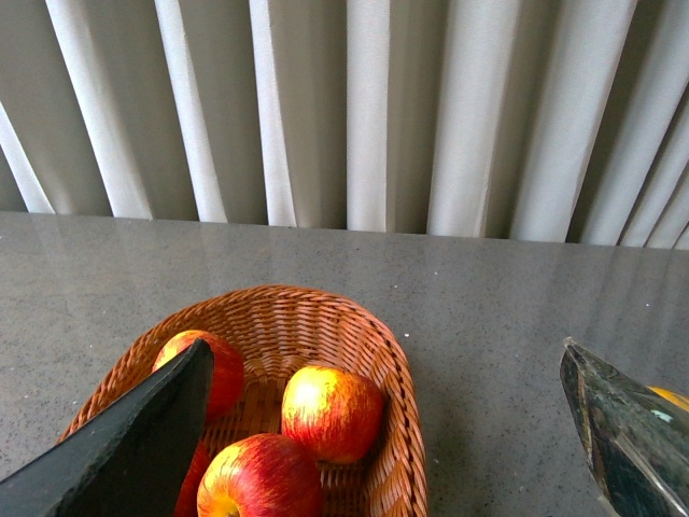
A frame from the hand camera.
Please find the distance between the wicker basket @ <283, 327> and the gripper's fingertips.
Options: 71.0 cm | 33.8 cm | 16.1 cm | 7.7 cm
33.8 cm
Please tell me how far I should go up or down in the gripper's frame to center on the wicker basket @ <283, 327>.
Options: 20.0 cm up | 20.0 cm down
20.0 cm down
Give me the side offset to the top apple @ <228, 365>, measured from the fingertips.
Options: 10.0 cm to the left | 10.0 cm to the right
10.0 cm to the left
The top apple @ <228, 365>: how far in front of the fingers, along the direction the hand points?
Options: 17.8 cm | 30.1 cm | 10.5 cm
17.8 cm
